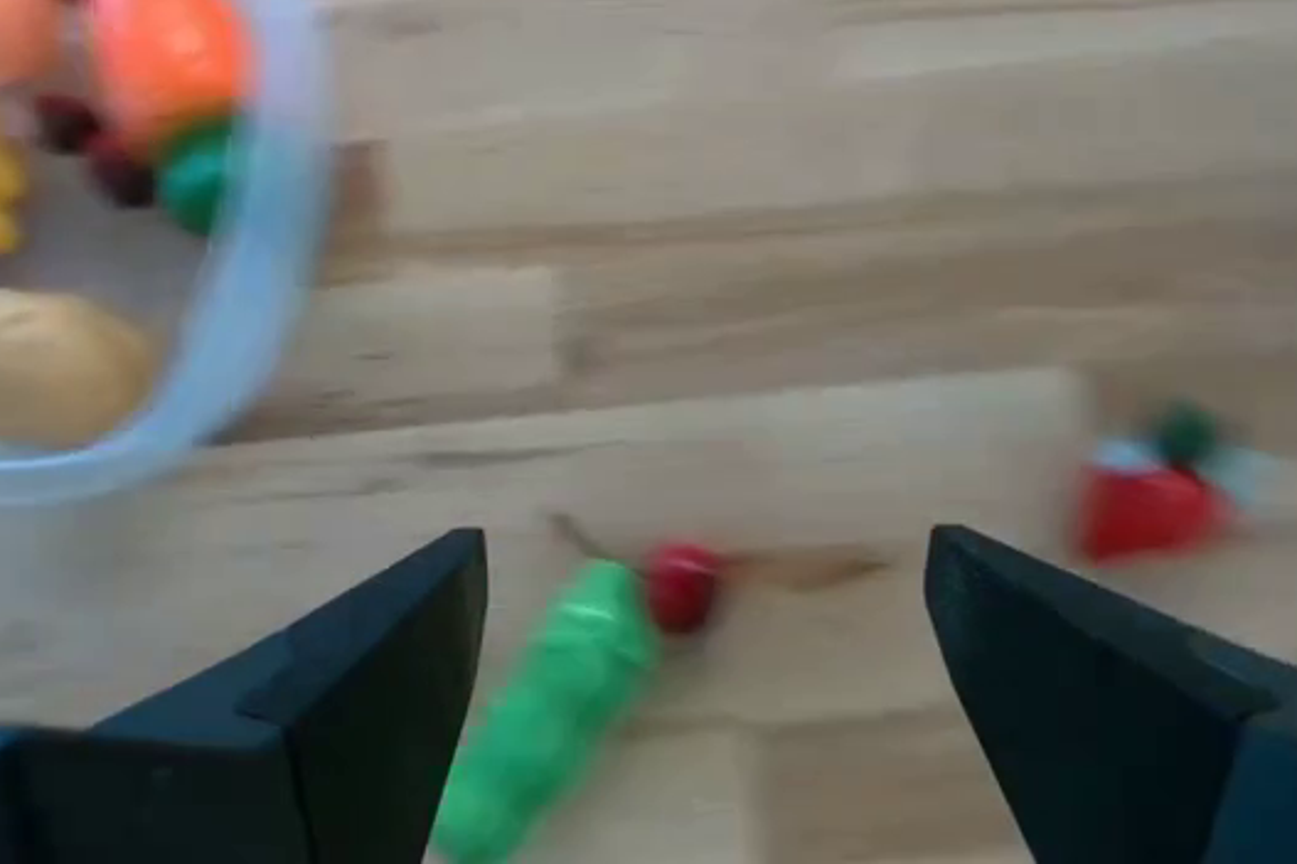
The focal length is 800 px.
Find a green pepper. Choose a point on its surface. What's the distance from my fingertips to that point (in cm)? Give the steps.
Where the fingertips would meet: pixel (707, 560), depth ≈ 10.9 cm
Green pepper: pixel (554, 707), depth ≈ 19.7 cm
Forward = object depth - fingertip depth = 19.7 - 10.9 = 8.8 cm
Right of the fingertips ≈ -2.9 cm
Down from the fingertips ≈ 5.1 cm
Straight-line distance = sqrt(forward^2 + right^2 + down^2) = sqrt(8.8^2 + (-2.9)^2 + 5.1^2) = 10.6 cm
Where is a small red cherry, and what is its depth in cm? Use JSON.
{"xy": [680, 584], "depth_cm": 20.8}
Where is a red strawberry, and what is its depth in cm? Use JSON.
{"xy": [1140, 500], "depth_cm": 19.4}
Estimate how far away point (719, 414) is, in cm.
22.8
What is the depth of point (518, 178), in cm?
23.9
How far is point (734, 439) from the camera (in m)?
0.227
